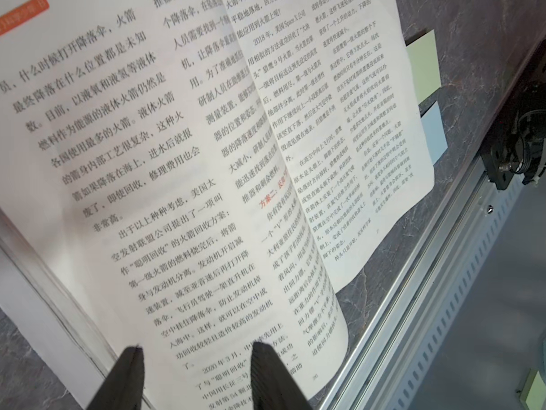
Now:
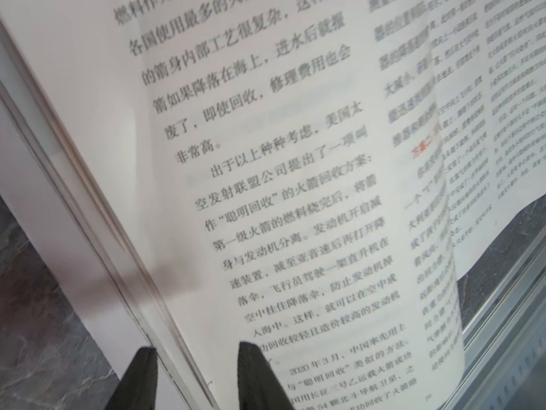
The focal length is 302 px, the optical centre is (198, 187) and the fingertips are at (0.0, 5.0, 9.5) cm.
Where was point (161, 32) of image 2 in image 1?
[71, 152]
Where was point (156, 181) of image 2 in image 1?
[82, 245]
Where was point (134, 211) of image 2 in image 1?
[68, 268]
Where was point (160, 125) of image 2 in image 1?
[79, 208]
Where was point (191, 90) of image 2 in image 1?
[96, 184]
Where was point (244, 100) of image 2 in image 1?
[134, 187]
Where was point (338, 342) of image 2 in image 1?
[234, 343]
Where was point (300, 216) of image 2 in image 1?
[186, 257]
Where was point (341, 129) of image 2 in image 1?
[203, 197]
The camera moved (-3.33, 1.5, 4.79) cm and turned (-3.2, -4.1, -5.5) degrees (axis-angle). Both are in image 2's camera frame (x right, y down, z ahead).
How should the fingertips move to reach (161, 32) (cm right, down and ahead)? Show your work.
In image 1: (71, 152)
Lens distortion: small
Corrected for the turn = (71, 152) rotated by (3.2, 4.1, 5.5) degrees = (99, 125)
Shift in y = 125 − 32 = 93 px
Pixels from centre = 125 − 187 = -62 px
Depth = (focal length × move down − pixels from centre × move ahead) ÷ shift = (302 × 1.5 − (-62) × 4.79) ÷ 93 = (453 − (-296.98)) ÷ 93 = 749.98 ÷ 93 = 8.1 cm
Right of the camera ≈ -1.0 cm
Down from the camera ≈ -3.9 cm
Offset = (right, down, depth) − fingertips = (-1.0, -3.9, 8.1) − (0.0, 5.0, 9.5) = (-1.0, -8.9, -1.4) cm
Between the fingers? no
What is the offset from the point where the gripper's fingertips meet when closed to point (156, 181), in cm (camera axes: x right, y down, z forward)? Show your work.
In image 1: (82, 245)
Lens distortion: small
Corrected for the turn = (82, 245) rotated by (3.2, 4.1, 5.5) degrees = (103, 217)
Shift in x = 103 − 156 = -53 px
Pixels from centre = 103 − 198 = -95 px
Depth = (focal length × move right − pixels from centre × move ahead) ÷ shift = (302 × (-3.33) − (-95) × 4.79) ÷ (-53) = (-1005.66 − (-455.05)) ÷ (-53) = -550.61 ÷ (-53) = 10.4 cm
Right of the camera = (x − centre x) × depth ÷ focal length = (156 − 198) × 10.4 ÷ 302 = -1.4 cm
Down from the camera = (y − centre y) × depth ÷ focal length = (181 − 187) × 10.4 ÷ 302 = -0.2 cm
Offset = (right, down, depth) − fingertips = (-1.4, -0.2, 10.4) − (0.0, 5.0, 9.5) = (-1.4, -5.2, 0.9) cm
Between the fingers? no
